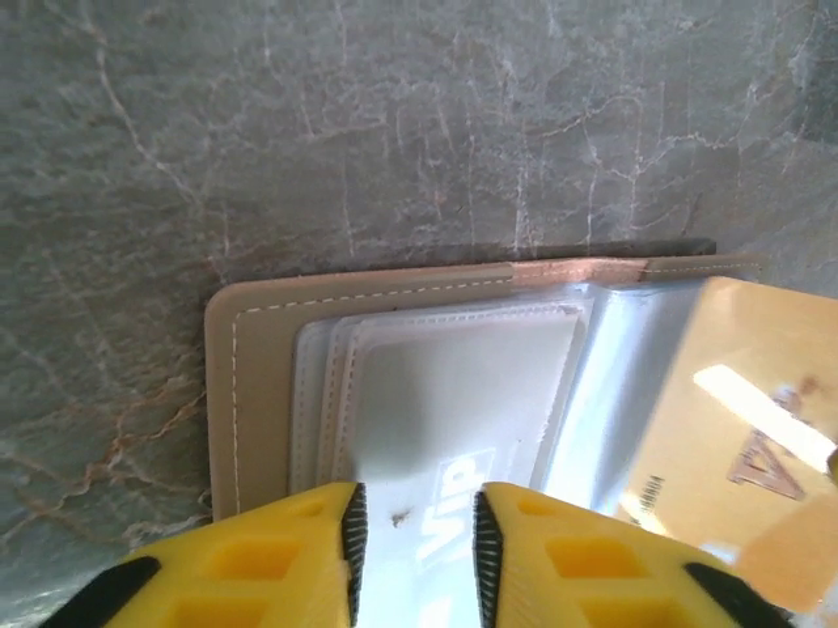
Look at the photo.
| in-plane offset from the gripper axis to the card @ (733, 394) | 0.073 m to the right, 0.004 m up. |
| the holder @ (250, 394) separation from fingertips | 0.037 m. |
| remaining TCP advance to the card @ (733, 394) | 0.031 m. |
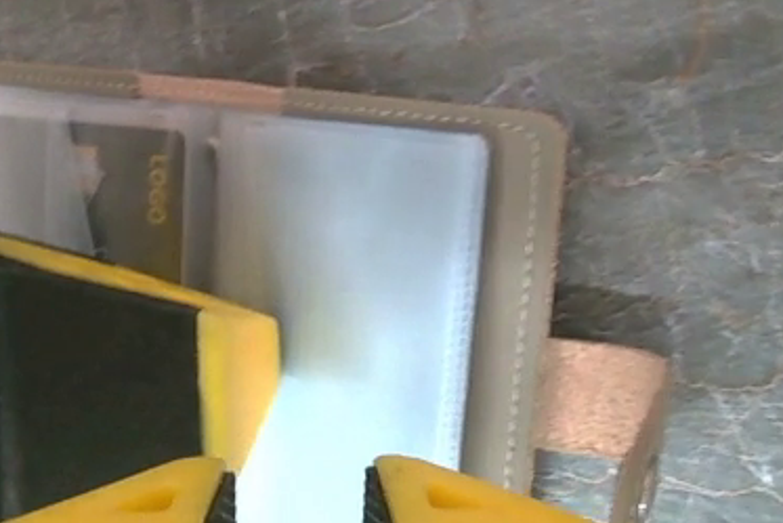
| the pale sleeve leaf @ (343, 297) separation from fingertips | 0.071 m. |
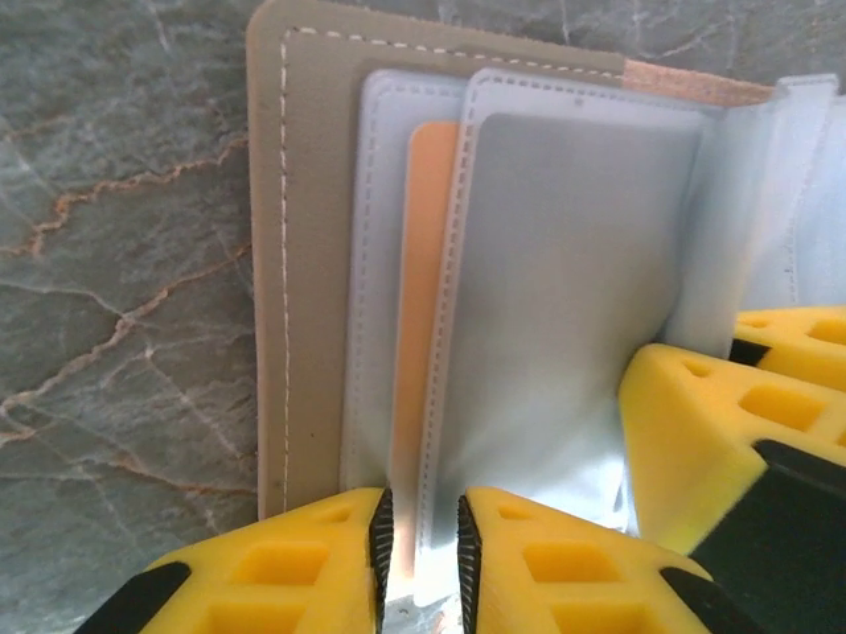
| the tan-orange plastic card @ (426, 304) separation from fingertips | 0.039 m. |
